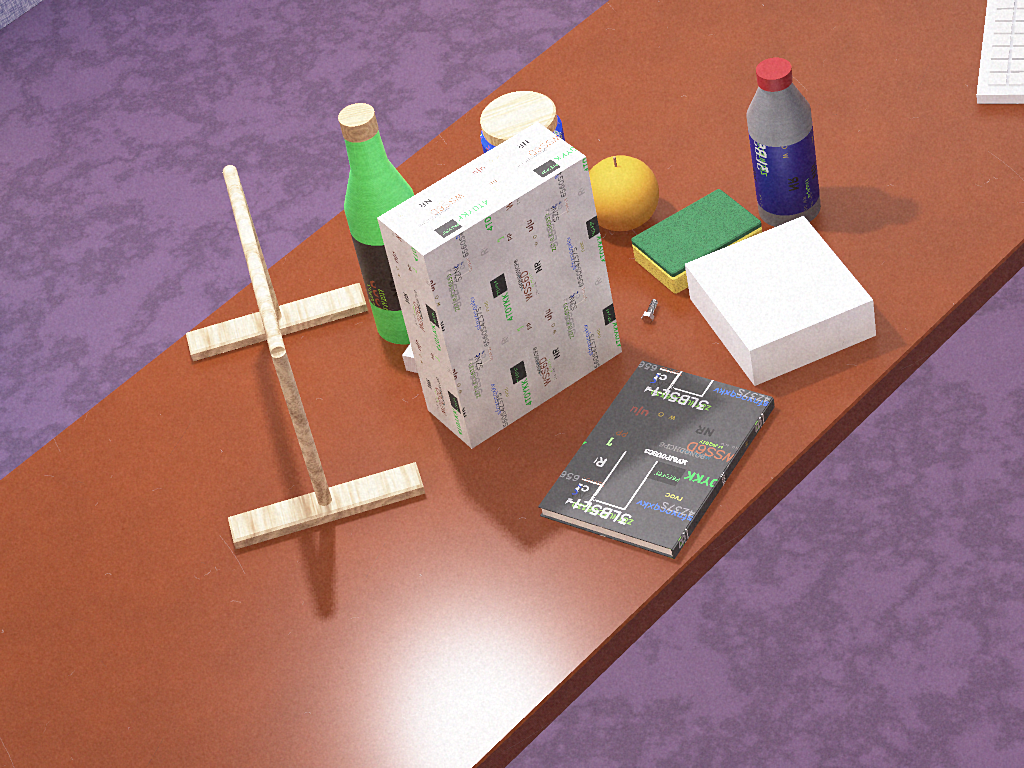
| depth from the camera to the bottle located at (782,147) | 2.15 metres |
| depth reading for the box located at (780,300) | 2.09 metres |
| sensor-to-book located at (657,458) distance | 2.03 metres |
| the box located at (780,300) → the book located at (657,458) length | 0.18 metres |
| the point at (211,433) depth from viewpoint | 2.15 metres |
